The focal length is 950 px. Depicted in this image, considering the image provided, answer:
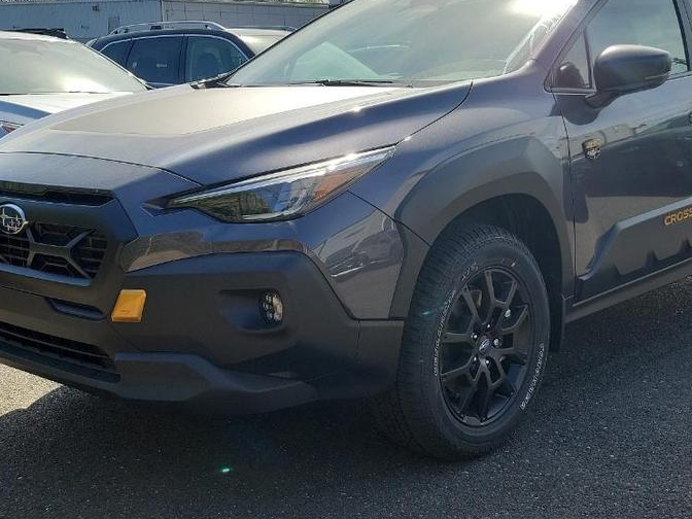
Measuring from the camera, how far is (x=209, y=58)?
10.3 metres

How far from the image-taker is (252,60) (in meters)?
4.63

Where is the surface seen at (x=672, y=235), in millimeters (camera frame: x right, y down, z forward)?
(1397, -103, 4014)

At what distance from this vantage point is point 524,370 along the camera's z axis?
3386mm

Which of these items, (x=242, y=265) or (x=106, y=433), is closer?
(x=242, y=265)

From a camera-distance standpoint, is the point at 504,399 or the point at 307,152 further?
the point at 504,399

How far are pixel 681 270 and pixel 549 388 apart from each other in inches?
33.3

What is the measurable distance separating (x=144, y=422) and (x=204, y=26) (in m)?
7.55

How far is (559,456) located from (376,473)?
64 cm

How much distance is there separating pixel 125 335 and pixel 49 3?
131ft

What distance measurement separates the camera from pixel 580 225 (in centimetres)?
349

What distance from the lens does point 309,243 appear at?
267 centimetres

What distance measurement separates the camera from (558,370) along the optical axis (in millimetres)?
4202

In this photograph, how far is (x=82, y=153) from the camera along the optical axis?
3.05m

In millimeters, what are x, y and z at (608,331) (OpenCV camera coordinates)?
(1333, 365, 4807)

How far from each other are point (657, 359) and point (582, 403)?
0.73m

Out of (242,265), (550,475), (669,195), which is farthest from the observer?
(669,195)

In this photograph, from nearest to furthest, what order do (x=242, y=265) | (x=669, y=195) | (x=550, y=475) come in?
(x=242, y=265) < (x=550, y=475) < (x=669, y=195)

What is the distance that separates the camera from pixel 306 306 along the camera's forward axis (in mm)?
2695

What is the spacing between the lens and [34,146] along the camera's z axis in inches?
129

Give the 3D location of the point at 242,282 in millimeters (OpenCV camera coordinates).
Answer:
(-286, 64, 2657)

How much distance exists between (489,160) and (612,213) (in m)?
0.77

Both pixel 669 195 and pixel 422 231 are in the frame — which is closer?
pixel 422 231
